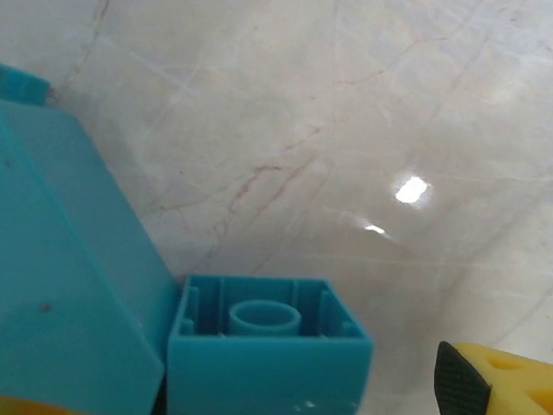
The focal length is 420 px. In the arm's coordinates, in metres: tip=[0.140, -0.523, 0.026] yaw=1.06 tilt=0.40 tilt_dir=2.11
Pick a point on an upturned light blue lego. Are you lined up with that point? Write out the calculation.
Upturned light blue lego: at (268, 371)
Spot straight below the gripper: (302, 365)
Error right in the picture: about -0.011 m
Error up in the picture: about 0.013 m
Picture right, in the arm's axes = (cos(yaw), sin(yaw)) = (cos(1.06), sin(1.06)) = (0.489, 0.872)
Picture up, in the arm's axes = (-sin(yaw), cos(yaw)) = (-0.872, 0.489)
Move = error right * picture right + error up * picture up = -0.011 * (0.489, 0.872) + 0.013 * (-0.872, 0.489) = (-0.017, -0.003) m
Target = tip + move = (0.140, -0.523) + (-0.017, -0.003) = (0.123, -0.526) m
Length of the move = sqrt((-0.017)^2 + (-0.003)^2) = 0.017 m
Lined up (within 0.02 m)? 0.017 < 0.02, so yes
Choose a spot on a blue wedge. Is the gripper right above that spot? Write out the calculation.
Blue wedge: at (48, 290)
Spot straight below the gripper: (302, 365)
Error right in the picture: about -0.041 m
Error up in the picture: about 0.028 m
Picture right, in the arm's axes = (cos(yaw), sin(yaw)) = (cos(1.06), sin(1.06)) = (0.489, 0.872)
Picture up, in the arm's axes = (-sin(yaw), cos(yaw)) = (-0.872, 0.489)
Move = error right * picture right + error up * picture up = -0.041 * (0.489, 0.872) + 0.028 * (-0.872, 0.489) = (-0.044, -0.022) m
Target = tip + move = (0.140, -0.523) + (-0.044, -0.022) = (0.096, -0.545) m
Length of the move = sqrt((-0.044)^2 + (-0.022)^2) = 0.049 m
Lined up (within 0.02 m)? 0.049 >= 0.02, so no
